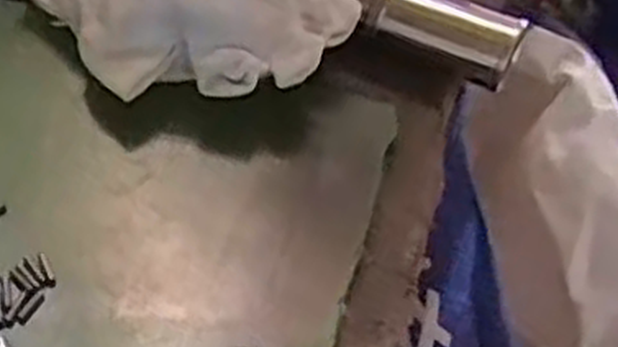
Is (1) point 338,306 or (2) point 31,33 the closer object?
(1) point 338,306

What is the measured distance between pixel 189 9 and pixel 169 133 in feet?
0.16

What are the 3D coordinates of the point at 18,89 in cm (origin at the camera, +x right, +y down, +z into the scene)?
(-11.6, -3.4, 38.1)

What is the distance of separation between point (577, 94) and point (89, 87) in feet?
1.14

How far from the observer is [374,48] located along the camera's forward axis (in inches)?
15.98

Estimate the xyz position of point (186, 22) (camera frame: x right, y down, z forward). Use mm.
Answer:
(-46, -56, 363)

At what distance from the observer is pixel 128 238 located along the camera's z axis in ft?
1.14

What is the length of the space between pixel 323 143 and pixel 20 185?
11.8cm

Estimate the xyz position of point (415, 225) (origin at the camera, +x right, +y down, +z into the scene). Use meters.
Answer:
(0.039, 0.020, 0.376)

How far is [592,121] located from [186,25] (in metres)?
0.34

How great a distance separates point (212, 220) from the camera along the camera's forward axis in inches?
13.99

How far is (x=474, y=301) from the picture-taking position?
606 mm

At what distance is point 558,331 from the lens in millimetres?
679

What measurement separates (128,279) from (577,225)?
352 mm

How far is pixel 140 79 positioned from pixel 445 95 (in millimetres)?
125

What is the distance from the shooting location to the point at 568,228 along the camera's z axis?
24.07 inches

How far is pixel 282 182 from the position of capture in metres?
0.37

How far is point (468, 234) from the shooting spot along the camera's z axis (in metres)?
0.61

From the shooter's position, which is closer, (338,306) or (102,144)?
(338,306)

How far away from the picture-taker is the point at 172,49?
36.8cm

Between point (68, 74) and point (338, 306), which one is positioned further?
point (68, 74)
